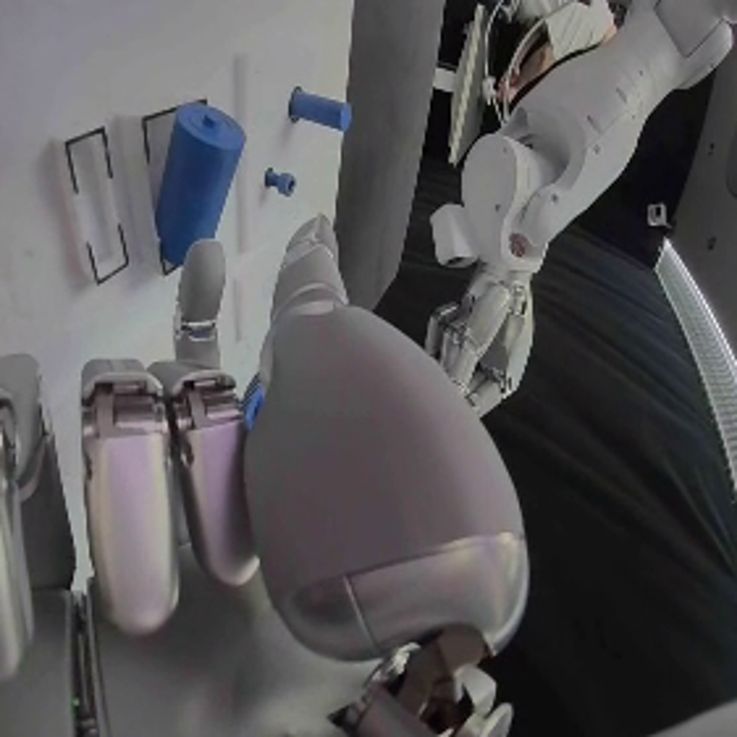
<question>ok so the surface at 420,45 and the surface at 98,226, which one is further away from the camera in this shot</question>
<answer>the surface at 420,45</answer>
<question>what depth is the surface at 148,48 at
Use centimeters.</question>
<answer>approx. 11.4 cm</answer>
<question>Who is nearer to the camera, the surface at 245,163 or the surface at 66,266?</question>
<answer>the surface at 66,266</answer>
